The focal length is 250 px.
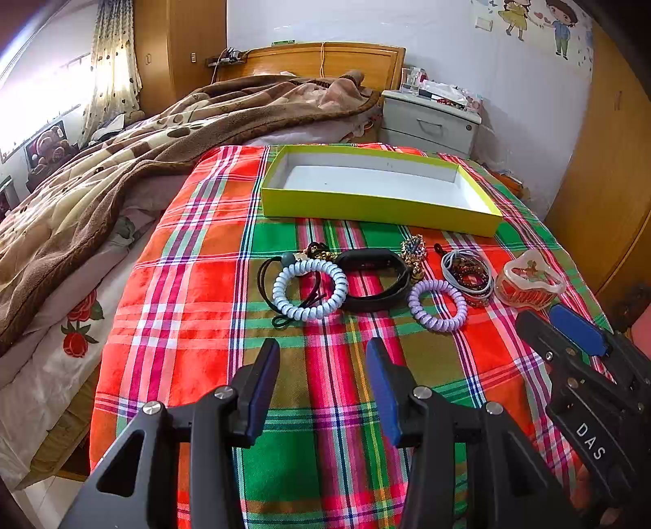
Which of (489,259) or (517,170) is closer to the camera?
(489,259)

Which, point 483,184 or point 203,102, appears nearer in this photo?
point 483,184

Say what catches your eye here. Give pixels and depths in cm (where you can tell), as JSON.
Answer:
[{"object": "black wristband", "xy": [376, 280], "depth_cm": 20.3}, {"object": "plaid cloth", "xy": [195, 285], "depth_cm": 18.9}, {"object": "pale blue coil hair tie", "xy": [309, 288]}]

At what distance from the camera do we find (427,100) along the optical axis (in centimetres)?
70.8

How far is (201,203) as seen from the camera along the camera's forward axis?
273 mm

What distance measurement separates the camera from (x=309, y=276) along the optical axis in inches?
8.03

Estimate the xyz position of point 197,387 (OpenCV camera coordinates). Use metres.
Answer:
(-0.080, 0.069, 0.135)

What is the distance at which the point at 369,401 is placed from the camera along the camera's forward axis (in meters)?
0.14

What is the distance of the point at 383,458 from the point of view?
0.372ft

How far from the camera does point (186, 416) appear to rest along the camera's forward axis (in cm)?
6.8

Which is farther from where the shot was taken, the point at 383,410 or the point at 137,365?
the point at 137,365

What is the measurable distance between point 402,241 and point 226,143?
0.47 m

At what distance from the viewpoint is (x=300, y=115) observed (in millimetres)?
599

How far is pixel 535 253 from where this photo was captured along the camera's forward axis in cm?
18.2

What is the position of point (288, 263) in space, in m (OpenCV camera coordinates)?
(-0.026, -0.013, 0.194)

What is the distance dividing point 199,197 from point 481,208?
0.37 metres

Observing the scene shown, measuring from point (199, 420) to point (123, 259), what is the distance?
45.0 centimetres

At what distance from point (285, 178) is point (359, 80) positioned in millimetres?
892
